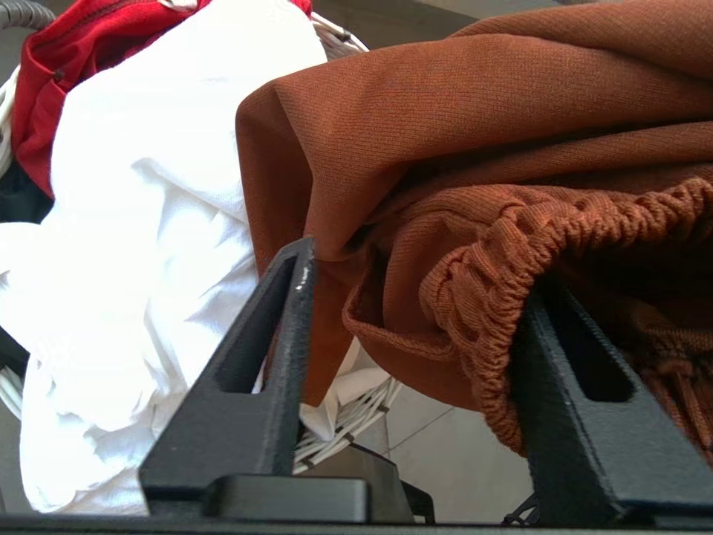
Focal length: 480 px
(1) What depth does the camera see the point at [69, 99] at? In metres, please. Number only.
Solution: 0.222
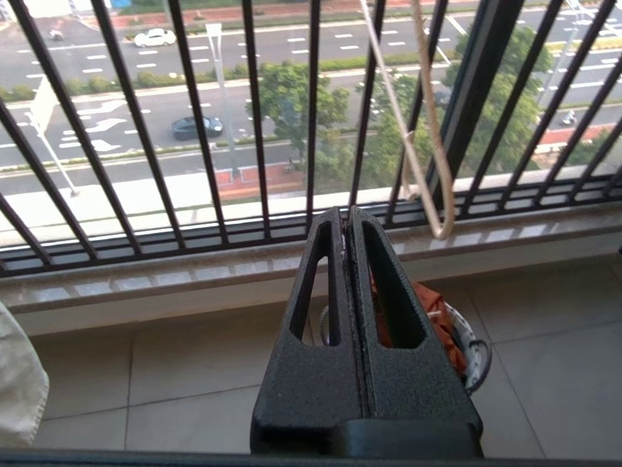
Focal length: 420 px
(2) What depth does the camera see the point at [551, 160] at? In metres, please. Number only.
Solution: 1.297
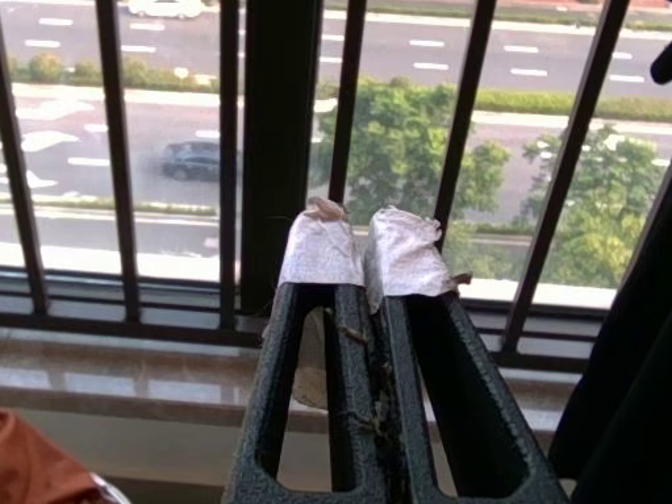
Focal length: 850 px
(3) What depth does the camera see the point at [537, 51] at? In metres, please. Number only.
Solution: 0.917
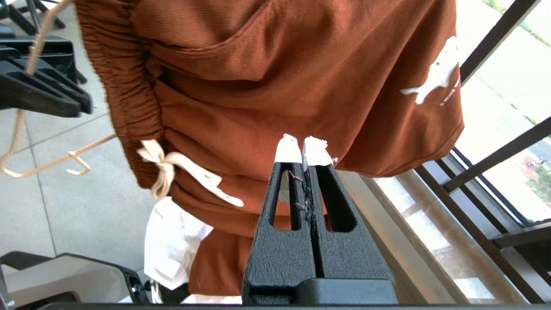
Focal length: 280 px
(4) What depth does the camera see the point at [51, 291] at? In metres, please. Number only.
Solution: 0.572
